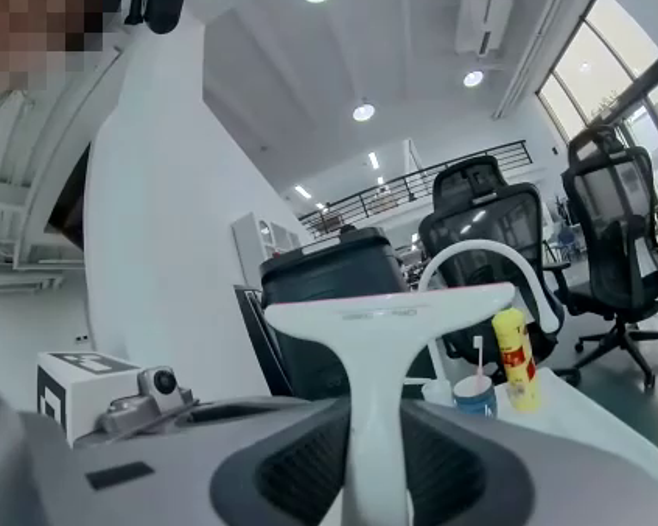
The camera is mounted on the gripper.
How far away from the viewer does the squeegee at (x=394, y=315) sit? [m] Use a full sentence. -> The distance from the camera to the squeegee at (x=394, y=315) is 0.110 metres.
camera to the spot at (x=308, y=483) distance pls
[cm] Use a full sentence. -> The spot at (x=308, y=483) has a depth from the camera of 6.8 centimetres.
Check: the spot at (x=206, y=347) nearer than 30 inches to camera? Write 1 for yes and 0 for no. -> 1
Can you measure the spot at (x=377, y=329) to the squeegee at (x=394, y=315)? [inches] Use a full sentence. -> In the real scene, the spot at (x=377, y=329) and the squeegee at (x=394, y=315) are separated by 0.4 inches, point to point.
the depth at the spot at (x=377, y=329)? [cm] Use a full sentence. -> The spot at (x=377, y=329) appears at a camera distance of 10.9 centimetres.
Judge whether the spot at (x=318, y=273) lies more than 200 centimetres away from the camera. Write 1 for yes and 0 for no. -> 0
